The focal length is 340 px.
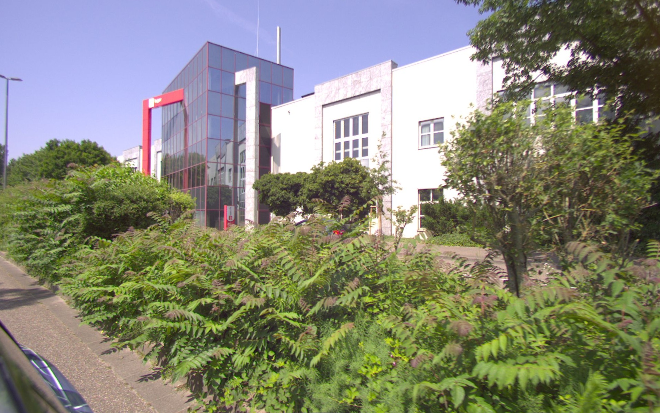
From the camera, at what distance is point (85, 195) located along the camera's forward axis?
6838mm

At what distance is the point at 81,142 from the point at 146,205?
5453cm

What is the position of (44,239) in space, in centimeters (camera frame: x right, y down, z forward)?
(-613, 73, 751)

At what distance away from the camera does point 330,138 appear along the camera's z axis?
31674 mm

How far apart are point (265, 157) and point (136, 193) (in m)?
30.3

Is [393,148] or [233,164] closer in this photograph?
[393,148]

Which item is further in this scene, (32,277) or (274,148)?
(274,148)

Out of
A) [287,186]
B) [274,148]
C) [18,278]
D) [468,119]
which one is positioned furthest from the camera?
[274,148]

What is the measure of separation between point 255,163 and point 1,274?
25.6m

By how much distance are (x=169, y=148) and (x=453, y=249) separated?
46190mm

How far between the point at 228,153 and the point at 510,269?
29651mm

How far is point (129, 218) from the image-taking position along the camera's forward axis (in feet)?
23.3

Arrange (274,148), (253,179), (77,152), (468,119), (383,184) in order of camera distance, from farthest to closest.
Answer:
1. (77,152)
2. (274,148)
3. (253,179)
4. (383,184)
5. (468,119)

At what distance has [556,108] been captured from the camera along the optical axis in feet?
8.88

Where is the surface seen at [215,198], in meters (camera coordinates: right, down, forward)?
(-10.71, -0.66, 33.55)

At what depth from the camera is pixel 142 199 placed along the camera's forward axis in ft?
23.7

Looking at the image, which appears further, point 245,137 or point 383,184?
point 245,137

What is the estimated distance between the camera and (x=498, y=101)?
2485mm

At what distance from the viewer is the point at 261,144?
121ft

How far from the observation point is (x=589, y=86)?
8.74ft

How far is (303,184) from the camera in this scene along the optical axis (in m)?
23.7

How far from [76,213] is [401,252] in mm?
11050

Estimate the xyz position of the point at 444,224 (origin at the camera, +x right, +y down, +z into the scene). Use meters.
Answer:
(6.09, 0.96, 17.43)
